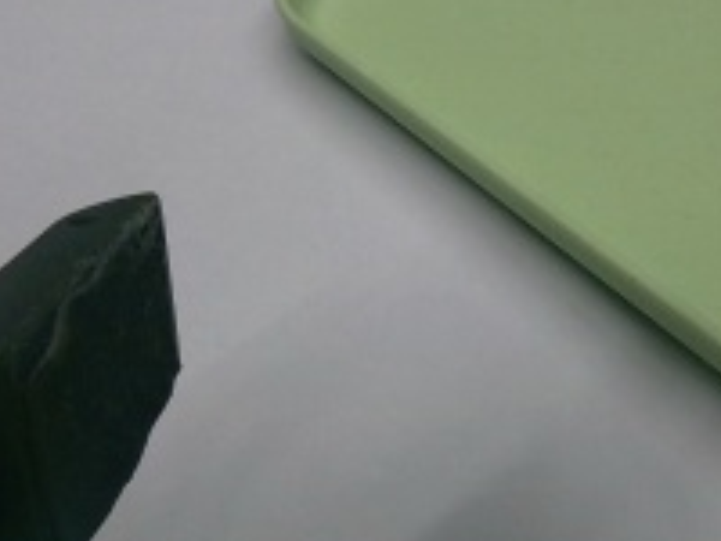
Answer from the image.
In terms of depth, which comes first from the camera: the spot at pixel 19,394 or the spot at pixel 45,200?
It looks like the spot at pixel 19,394 is nearer.
Judging from the image, how far is the spot at pixel 45,200 from the spot at pixel 456,203?
They're about 10 centimeters apart.
Looking at this photo, what's the depth of the spot at pixel 254,366?
It's about 16 centimeters away.
Does the spot at pixel 70,81 lie farther from the camera than the spot at pixel 456,203?
yes
How far apart, point to point, are the spot at pixel 19,394 and the spot at pixel 70,81?
Best guess: 18 centimeters.
Is the distance from the camera to the spot at pixel 398,351 greater than the distance to the spot at pixel 549,91?
no
Next, the distance between the spot at pixel 254,366 and the spot at pixel 549,91.
Approximately 10 centimeters.
